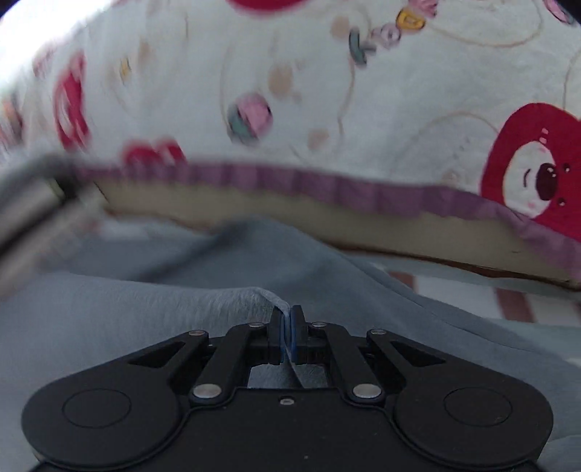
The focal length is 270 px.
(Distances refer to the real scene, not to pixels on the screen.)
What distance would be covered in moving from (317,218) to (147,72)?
38.7 cm

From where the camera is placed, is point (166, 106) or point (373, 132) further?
point (166, 106)

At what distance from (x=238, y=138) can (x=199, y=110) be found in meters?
0.080

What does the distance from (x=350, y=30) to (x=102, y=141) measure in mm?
529

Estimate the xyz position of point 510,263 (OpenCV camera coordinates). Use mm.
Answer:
(340, 17, 306)

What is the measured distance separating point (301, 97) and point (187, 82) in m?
0.187

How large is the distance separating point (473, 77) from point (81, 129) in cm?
75.6

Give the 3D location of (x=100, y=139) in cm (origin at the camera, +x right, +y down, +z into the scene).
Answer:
(-40.7, -24.8, 45.8)

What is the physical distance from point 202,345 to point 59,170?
0.640m

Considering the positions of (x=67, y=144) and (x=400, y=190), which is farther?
(x=67, y=144)

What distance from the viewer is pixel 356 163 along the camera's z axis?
32.7cm

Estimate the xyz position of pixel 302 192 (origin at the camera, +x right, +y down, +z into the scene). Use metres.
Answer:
(0.025, -0.084, 0.380)

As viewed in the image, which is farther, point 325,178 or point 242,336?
point 325,178

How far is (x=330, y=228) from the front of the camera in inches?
15.62

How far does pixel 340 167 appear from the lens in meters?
0.338

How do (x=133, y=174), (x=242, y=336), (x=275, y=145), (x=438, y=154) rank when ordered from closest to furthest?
(x=242, y=336) → (x=438, y=154) → (x=275, y=145) → (x=133, y=174)

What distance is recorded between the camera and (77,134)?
473 millimetres

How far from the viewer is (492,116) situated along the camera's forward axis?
0.224 meters

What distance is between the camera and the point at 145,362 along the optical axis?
7.0 cm

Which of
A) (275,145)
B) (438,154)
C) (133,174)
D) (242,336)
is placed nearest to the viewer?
(242,336)

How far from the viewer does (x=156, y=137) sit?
0.412m

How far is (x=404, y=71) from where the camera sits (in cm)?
24.2

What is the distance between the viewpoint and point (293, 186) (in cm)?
38.0
